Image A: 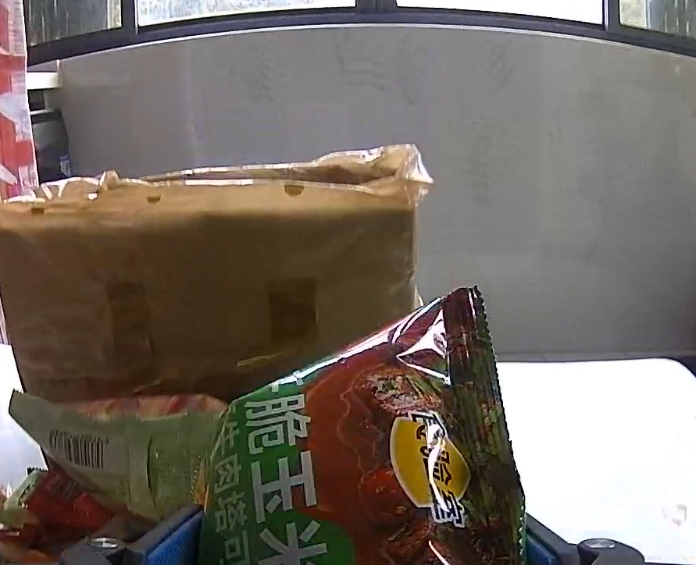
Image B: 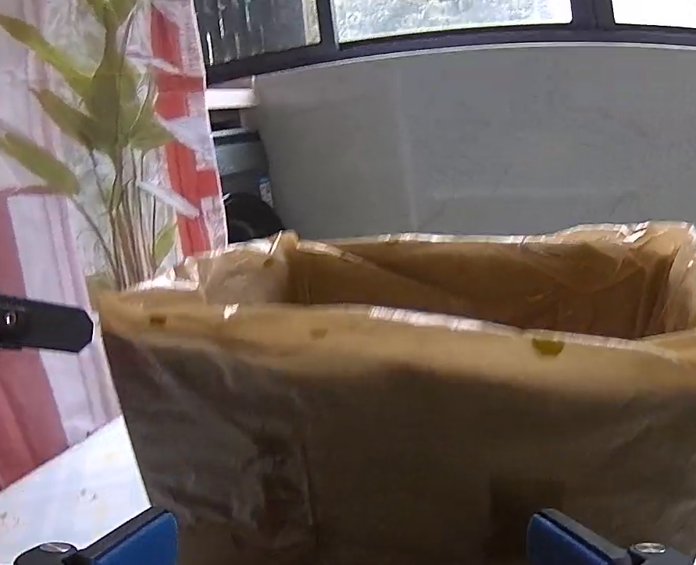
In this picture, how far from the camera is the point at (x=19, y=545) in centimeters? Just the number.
43
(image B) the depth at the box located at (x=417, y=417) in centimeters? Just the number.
21
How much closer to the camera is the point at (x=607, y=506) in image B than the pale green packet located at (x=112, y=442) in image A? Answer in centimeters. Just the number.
8
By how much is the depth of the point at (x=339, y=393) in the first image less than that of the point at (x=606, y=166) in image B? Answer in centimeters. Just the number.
119
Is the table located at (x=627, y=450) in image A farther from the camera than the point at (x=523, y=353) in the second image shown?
Yep.
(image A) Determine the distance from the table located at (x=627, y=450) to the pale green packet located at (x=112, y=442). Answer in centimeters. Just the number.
40
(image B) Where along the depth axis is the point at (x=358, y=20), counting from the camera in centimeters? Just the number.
155
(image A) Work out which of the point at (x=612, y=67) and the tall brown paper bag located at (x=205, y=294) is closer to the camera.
tall brown paper bag located at (x=205, y=294)
